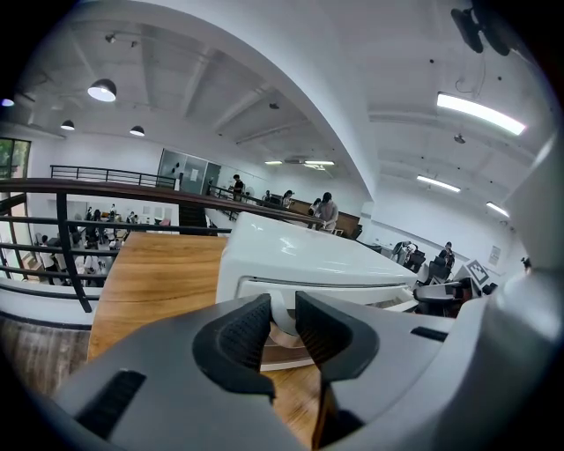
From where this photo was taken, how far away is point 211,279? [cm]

The depth is 43.3 centimetres.

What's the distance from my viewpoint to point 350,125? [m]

1.727 metres.

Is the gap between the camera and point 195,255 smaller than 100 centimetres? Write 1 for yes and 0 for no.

1

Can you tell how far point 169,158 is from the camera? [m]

3.877 metres.

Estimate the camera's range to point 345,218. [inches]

The camera is 177.0 inches from point 345,218.

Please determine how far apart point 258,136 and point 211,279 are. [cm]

roughly 500.2 centimetres

